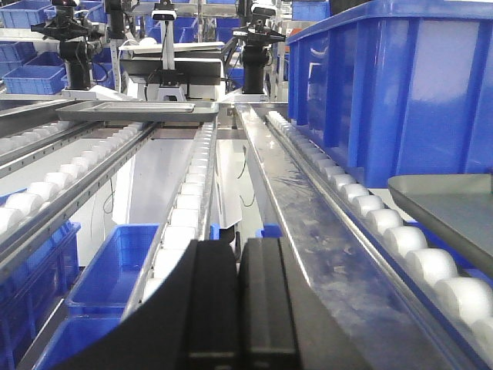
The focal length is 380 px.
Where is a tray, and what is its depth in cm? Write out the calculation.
Pixel: (88, 111)
Edge pixels: (56, 110), (217, 112)
Size in pixels = sqrt((217 - 56)^2 + (112 - 110)^2) = 161 px
Actual size ≈ 34.7 cm
Depth = focal length * actual size / size in pixels = 380 * 34.7 / 161 = 81.9 cm
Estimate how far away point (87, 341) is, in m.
0.740
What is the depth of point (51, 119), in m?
0.914
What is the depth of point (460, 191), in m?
0.345
